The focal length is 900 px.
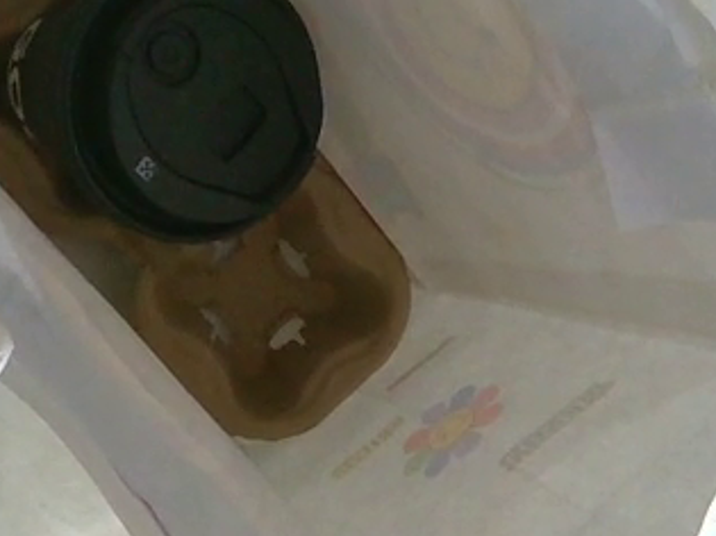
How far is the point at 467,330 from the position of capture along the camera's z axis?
35.0 centimetres

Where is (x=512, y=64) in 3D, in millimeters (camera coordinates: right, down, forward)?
(40, -53, 239)

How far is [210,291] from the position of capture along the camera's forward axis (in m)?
0.41

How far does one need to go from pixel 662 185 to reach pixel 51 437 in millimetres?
293

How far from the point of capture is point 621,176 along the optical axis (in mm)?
226

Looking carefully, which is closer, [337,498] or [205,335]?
[337,498]

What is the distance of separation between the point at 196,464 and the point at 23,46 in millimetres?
186

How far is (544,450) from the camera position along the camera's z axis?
0.25 metres

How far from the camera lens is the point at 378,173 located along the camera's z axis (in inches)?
13.93

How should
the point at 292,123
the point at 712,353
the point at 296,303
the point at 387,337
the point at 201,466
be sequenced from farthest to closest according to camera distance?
the point at 296,303
the point at 387,337
the point at 292,123
the point at 712,353
the point at 201,466

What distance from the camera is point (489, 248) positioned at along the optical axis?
325mm

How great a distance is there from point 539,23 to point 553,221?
0.07m

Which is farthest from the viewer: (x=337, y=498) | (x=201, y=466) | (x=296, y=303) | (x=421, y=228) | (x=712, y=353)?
(x=296, y=303)

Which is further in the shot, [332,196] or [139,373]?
[332,196]

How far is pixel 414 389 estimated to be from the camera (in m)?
0.34

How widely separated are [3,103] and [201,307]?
0.398 feet

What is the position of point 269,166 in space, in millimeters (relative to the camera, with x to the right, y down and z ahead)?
(-28, -32, 282)

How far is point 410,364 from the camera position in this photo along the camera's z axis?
363mm

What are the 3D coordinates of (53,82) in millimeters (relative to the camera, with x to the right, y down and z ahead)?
(-88, -53, 255)

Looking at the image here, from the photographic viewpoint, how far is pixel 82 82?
25.2cm

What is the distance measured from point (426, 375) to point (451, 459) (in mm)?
67

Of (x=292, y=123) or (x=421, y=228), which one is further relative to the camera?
(x=421, y=228)

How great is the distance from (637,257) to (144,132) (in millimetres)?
141
